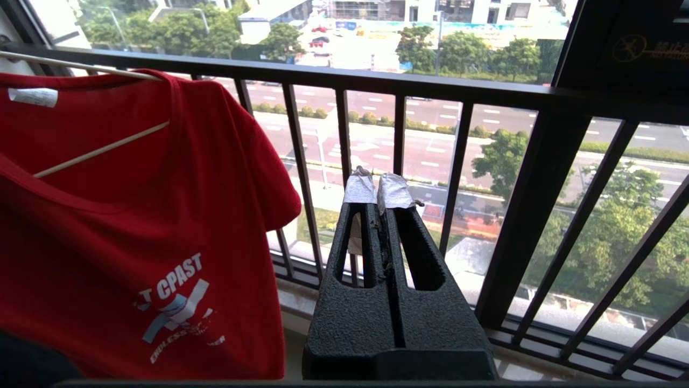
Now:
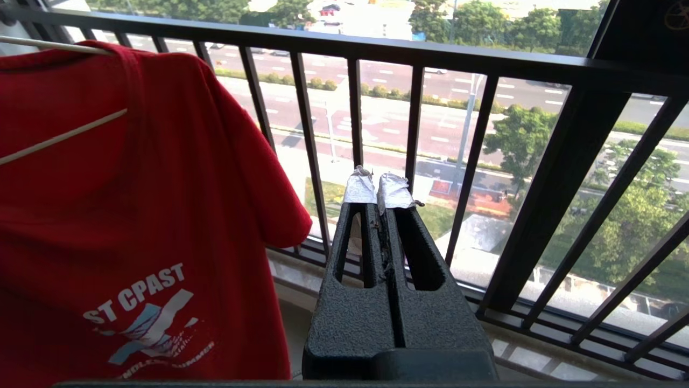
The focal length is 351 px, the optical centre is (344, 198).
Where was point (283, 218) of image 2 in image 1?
moved
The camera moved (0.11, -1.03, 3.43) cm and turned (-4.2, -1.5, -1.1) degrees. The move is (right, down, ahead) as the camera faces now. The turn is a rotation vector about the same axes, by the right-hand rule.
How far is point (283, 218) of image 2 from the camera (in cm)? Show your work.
Match in image 1: it moved, so can't triangulate
Depth by eye ≈ 42.5 cm
